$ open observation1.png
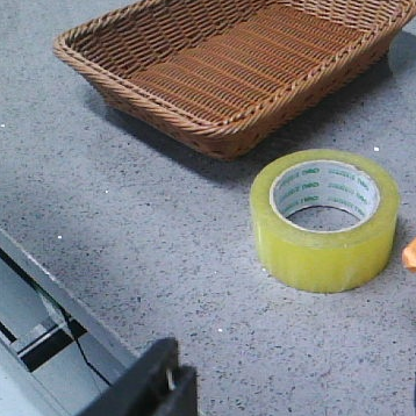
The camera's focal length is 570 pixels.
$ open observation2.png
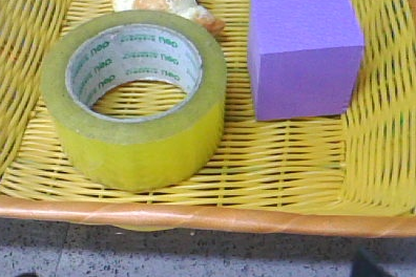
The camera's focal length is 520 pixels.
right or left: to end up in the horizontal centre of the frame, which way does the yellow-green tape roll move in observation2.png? right
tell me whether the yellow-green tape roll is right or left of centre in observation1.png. right
